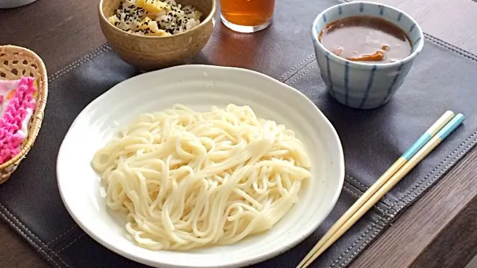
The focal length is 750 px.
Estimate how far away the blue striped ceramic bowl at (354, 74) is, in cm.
88.6
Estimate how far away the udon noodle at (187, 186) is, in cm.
76.8
